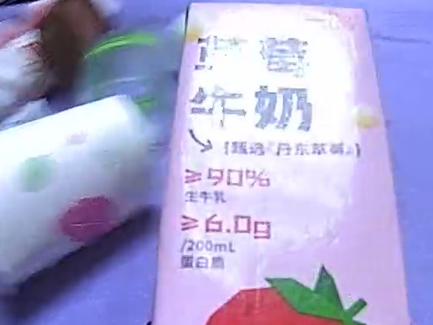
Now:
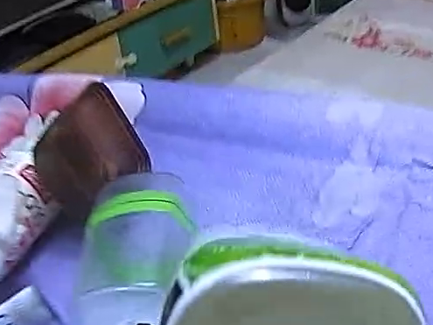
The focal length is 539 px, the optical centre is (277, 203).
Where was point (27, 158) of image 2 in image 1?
[29, 39]
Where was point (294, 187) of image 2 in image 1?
hidden
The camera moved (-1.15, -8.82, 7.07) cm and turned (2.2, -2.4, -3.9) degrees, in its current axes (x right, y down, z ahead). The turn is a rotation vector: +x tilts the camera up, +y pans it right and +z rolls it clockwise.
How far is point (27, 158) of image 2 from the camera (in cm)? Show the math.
In image 1: (29, 39)
Lens distortion: too large to triangulate
Depth ≈ 27.9 cm
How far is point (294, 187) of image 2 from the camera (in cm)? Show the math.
In image 1: hidden, so can't triangulate
Depth ≈ 30.0 cm
